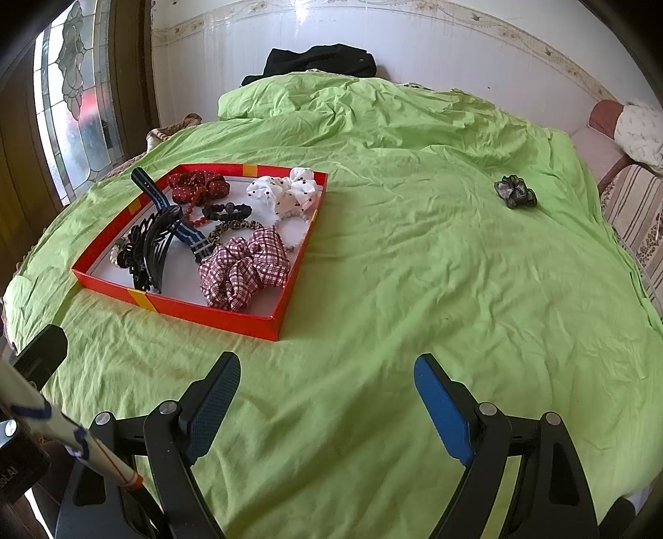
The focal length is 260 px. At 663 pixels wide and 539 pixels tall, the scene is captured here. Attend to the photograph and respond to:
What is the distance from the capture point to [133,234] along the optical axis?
0.21 meters

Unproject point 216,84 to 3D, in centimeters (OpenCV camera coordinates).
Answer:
(-47.1, -85.7, 74.8)

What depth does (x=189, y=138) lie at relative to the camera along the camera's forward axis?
0.49 m

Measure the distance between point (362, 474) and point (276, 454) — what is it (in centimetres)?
5.4

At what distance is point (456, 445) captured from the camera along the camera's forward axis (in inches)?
2.50

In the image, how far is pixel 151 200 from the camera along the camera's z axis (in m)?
0.31

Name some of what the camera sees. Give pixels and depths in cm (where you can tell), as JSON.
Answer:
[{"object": "red tray", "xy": [174, 309], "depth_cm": 18.2}, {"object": "white dotted scrunchie", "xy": [286, 190], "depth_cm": 30.4}, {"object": "chair", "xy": [634, 174]}, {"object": "green sheet", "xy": [414, 269], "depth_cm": 25.8}, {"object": "checked scrunchie", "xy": [242, 269], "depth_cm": 19.7}, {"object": "red dotted scrunchie", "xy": [199, 184], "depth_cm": 29.7}]

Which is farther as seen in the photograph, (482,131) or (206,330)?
(482,131)

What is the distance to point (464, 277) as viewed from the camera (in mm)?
254

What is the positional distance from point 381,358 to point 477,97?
702 millimetres

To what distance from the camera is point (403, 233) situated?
0.30 metres

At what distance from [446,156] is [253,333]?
54.9 centimetres

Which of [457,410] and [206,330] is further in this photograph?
[206,330]

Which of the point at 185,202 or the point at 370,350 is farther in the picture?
the point at 185,202

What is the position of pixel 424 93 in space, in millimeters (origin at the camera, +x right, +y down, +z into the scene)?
(243, -481, 463)

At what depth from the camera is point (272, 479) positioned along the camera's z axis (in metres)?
0.12

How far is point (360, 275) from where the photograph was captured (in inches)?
9.71

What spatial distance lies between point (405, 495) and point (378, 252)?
9.14 inches
